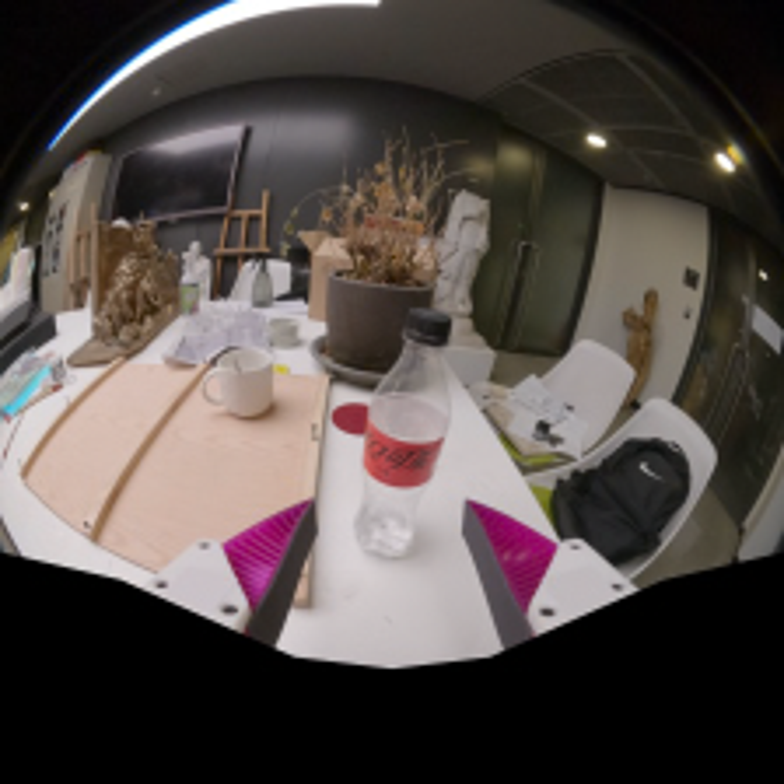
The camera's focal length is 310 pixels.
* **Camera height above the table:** 29 cm
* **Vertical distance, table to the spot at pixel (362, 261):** 23 cm
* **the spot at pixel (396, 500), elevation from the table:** 9 cm
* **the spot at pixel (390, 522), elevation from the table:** 6 cm
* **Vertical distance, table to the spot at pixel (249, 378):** 8 cm
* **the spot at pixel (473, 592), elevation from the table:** 0 cm
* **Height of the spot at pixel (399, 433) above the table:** 16 cm
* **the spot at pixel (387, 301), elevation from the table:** 17 cm
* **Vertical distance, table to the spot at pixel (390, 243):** 27 cm
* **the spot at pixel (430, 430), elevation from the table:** 17 cm
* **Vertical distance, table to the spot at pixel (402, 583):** 0 cm
